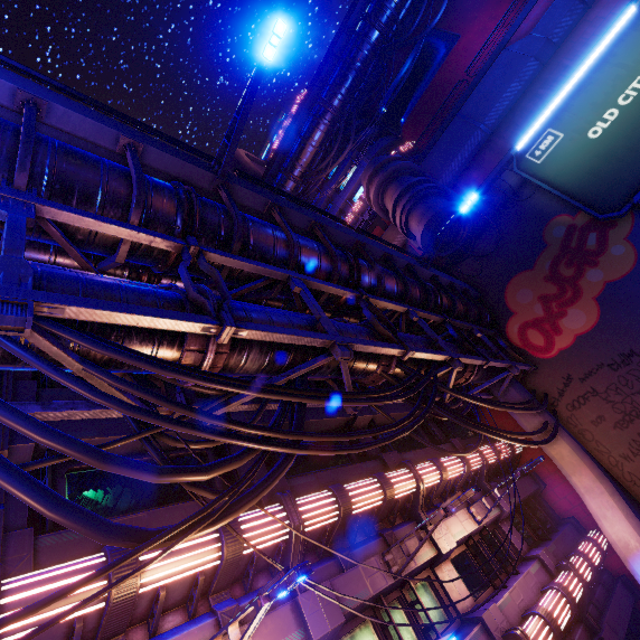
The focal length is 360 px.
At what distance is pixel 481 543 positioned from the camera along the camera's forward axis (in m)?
12.4

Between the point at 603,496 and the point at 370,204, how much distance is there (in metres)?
17.9

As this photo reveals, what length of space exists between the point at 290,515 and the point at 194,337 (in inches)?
184

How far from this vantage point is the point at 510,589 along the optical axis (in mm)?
10593

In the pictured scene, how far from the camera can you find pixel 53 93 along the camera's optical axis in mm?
6417

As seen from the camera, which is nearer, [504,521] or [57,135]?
[57,135]

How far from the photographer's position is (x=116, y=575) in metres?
5.30

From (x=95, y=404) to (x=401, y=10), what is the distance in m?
45.5

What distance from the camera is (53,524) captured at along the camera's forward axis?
20.6ft

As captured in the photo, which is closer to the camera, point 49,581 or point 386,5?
point 49,581

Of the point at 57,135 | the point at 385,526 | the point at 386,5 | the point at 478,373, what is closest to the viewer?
the point at 57,135

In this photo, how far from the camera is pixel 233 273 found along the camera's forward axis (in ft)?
26.5

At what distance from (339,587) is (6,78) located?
443 inches

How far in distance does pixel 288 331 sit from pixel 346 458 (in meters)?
7.43

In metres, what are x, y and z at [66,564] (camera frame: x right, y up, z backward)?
(-3.71, -3.58, -5.21)

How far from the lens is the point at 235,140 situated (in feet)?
26.5

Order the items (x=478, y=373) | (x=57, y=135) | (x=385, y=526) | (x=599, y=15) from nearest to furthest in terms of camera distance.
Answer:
(x=57, y=135)
(x=385, y=526)
(x=478, y=373)
(x=599, y=15)

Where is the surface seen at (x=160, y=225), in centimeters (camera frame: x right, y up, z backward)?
(-295, 175, -665)

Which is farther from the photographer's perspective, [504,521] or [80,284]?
[504,521]

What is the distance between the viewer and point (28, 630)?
15.1 feet

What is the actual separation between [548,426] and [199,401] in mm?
14035

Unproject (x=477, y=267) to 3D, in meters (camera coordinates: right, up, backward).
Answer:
(8.32, 2.75, -18.96)

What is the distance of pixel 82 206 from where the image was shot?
582 centimetres
